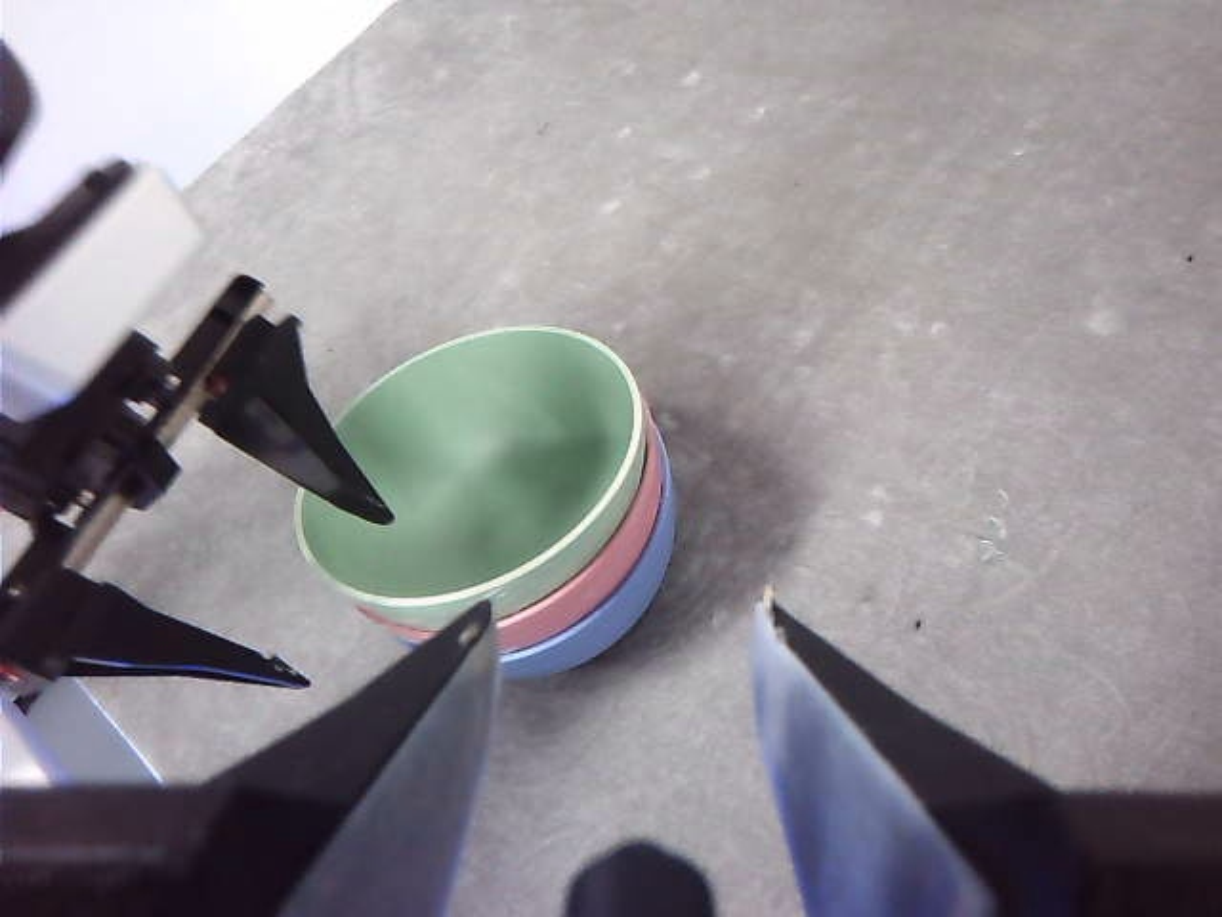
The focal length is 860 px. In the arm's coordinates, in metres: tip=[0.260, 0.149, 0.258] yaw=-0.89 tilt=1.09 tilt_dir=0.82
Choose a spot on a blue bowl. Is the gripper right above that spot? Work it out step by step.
Blue bowl: at (613, 619)
Going straight down, the gripper lands: below the picture
Gap right in the picture ~ -0.051 m
Gap up in the picture ~ 0.106 m
Picture right, in the arm's axes = (cos(yaw), sin(yaw)) = (cos(-0.89), sin(-0.89)) = (0.629, -0.777)
Picture up, in the arm's axes = (-sin(yaw), cos(yaw)) = (0.777, 0.629)
Move = gap right * picture right + gap up * picture up = -0.051 * (0.629, -0.777) + 0.106 * (0.777, 0.629) = (0.050, 0.106) m
New position = tip + move = (0.260, 0.149) + (0.050, 0.106) = (0.310, 0.255) m
Distance to move = sqrt(0.050**2 + 0.106**2) = 0.117 m
Lined up (within 0.02 m)? 0.117 >= 0.02, so no
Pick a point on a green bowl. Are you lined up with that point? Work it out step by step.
Green bowl: at (499, 444)
Going straight down, the gripper lands: below the picture
Gap right in the picture ~ -0.112 m
Gap up in the picture ~ 0.213 m
Picture right, in the arm's axes = (cos(yaw), sin(yaw)) = (cos(-0.89), sin(-0.89)) = (0.629, -0.777)
Picture up, in the arm's axes = (-sin(yaw), cos(yaw)) = (0.777, 0.629)
Move = gap right * picture right + gap up * picture up = -0.112 * (0.629, -0.777) + 0.213 * (0.777, 0.629) = (0.095, 0.221) m
New position = tip + move = (0.260, 0.149) + (0.095, 0.221) = (0.355, 0.370) m
Distance to move = sqrt(0.095**2 + 0.221**2) = 0.241 m
Lined up (within 0.02 m)? 0.241 >= 0.02, so no
